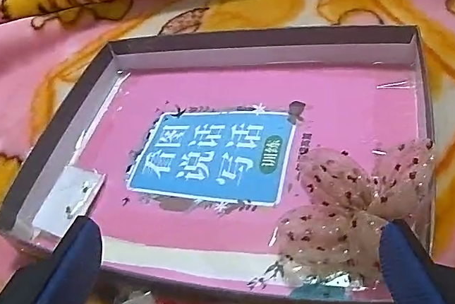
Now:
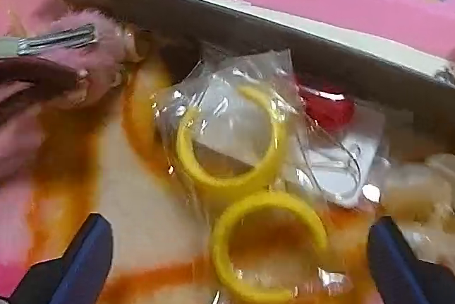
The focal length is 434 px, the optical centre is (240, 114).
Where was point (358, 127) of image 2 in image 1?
out of view
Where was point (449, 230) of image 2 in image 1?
out of view
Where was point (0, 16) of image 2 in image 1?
out of view
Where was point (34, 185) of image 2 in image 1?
out of view
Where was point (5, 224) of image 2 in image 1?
out of view
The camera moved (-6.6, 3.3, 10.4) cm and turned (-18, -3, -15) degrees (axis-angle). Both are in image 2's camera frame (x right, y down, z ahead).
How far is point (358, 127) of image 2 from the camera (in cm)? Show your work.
In image 1: out of view, so can't triangulate
Estimated depth: about 15.6 cm
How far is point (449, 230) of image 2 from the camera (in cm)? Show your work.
In image 1: out of view, so can't triangulate
Estimated depth: about 12.1 cm
